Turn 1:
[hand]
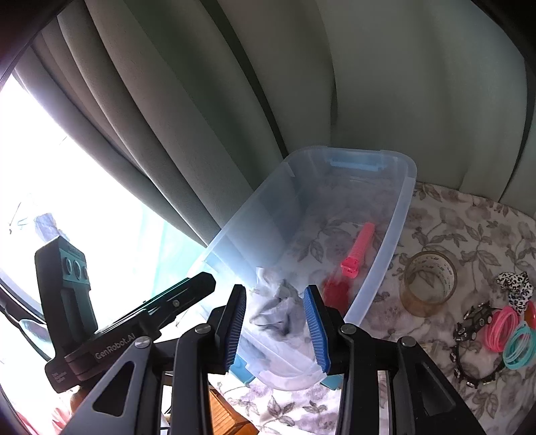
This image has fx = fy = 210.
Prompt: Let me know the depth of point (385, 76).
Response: 0.206 m

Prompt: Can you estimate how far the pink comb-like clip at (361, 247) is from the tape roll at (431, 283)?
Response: 0.140 m

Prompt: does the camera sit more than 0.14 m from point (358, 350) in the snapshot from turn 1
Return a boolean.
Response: false

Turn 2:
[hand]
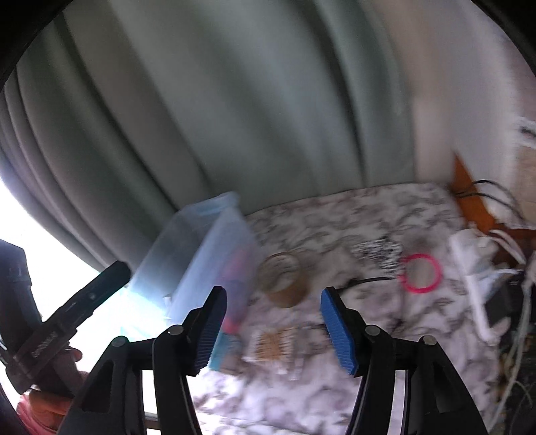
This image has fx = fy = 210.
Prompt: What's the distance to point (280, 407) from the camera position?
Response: 0.219 m

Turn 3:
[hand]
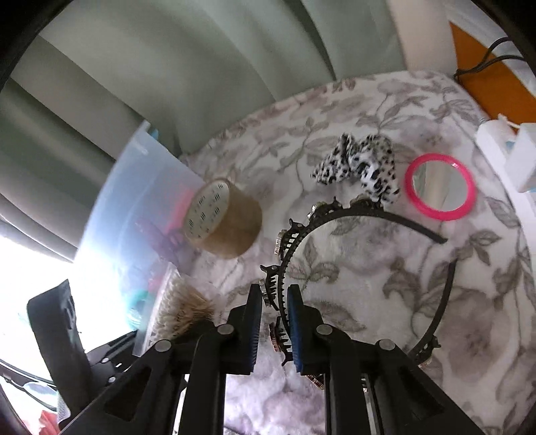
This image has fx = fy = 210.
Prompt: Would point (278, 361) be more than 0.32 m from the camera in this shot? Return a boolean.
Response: false

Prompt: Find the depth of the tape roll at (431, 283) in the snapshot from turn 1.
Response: 0.247 m

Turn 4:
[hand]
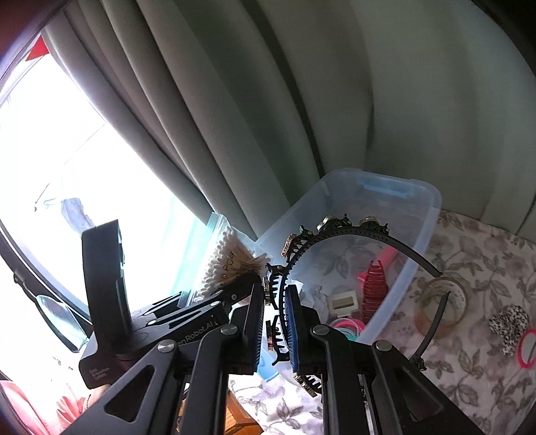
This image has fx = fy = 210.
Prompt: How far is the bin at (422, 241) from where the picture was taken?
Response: 0.182 m

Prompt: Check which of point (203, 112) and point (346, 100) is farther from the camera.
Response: point (346, 100)

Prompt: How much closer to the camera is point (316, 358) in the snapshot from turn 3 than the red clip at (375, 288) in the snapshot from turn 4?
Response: 0.209 m

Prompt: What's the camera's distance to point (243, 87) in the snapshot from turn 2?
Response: 0.306 m

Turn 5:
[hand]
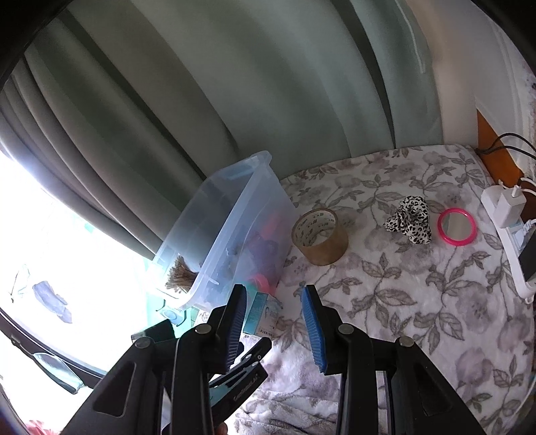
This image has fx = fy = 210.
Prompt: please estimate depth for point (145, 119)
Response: 0.378 m

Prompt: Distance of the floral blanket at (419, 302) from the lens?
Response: 0.208 m

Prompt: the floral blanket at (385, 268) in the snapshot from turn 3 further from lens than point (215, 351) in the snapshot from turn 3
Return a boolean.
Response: true

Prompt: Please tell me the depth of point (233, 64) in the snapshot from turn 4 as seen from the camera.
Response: 0.235 m

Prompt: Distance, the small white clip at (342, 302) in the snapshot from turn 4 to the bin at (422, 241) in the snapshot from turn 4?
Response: 0.179 m

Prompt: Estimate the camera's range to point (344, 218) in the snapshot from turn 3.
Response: 0.181 m

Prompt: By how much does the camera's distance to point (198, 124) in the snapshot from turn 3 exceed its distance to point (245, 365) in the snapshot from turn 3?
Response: 0.307 m

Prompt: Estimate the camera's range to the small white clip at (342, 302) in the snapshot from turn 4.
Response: 0.317 m

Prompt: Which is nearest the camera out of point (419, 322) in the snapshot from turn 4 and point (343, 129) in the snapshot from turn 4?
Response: point (419, 322) in the snapshot from turn 4

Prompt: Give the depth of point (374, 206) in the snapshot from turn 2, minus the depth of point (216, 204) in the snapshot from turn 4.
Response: 0.109 m

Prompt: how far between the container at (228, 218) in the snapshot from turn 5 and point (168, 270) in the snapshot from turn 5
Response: 0.197 m

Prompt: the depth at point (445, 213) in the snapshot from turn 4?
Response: 0.333 m

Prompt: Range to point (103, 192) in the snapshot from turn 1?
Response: 0.595 m

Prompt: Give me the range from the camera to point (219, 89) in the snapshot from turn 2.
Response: 0.309 m

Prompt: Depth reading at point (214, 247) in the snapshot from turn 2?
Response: 0.305 m

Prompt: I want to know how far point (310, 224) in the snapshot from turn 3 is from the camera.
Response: 0.132 m

